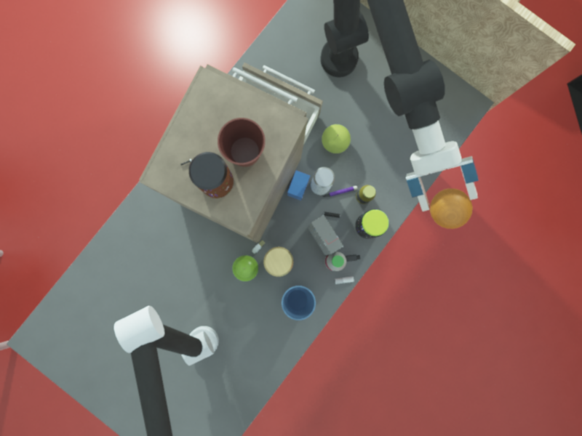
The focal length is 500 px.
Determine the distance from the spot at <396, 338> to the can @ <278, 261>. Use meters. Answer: 1.08 meters
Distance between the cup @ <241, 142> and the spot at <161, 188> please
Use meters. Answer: 0.18 meters
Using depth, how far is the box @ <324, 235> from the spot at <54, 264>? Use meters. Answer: 1.44 meters
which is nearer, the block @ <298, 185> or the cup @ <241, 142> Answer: the cup
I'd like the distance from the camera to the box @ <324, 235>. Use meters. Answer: 1.19 meters
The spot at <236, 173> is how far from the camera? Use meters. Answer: 0.98 meters
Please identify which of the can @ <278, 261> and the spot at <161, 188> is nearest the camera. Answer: the spot at <161, 188>
